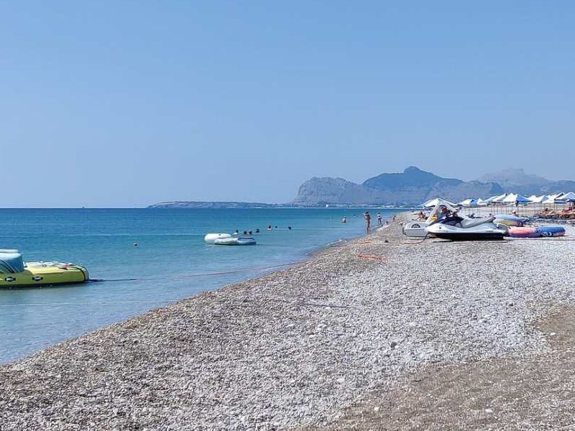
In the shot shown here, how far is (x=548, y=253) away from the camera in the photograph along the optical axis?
66.1ft

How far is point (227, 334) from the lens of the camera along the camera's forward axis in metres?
10.5

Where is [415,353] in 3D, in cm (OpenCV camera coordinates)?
(163, 176, 848)

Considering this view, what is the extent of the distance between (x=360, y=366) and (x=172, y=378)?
2250mm

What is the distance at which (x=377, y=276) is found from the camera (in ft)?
56.2

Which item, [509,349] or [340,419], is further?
[509,349]

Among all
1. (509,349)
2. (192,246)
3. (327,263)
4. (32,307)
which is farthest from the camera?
(192,246)

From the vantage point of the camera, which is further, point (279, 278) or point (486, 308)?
point (279, 278)

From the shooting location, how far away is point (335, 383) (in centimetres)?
745

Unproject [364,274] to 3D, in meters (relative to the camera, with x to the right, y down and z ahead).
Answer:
(2.05, 1.57, 17.78)

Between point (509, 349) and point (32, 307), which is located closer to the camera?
point (509, 349)

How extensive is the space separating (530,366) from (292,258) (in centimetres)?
2742

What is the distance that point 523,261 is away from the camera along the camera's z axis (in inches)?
714

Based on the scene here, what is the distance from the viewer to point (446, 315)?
1074 centimetres

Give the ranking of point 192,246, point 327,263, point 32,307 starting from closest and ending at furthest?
point 32,307 → point 327,263 → point 192,246

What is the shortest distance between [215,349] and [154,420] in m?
2.92

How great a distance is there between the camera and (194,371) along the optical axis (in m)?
8.43

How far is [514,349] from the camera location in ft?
27.1

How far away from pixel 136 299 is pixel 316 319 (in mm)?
9271

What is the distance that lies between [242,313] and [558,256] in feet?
35.5

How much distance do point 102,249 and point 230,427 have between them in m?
42.5

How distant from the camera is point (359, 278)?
670 inches

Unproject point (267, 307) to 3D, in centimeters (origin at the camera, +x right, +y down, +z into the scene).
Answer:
(-38, 171, 1267)
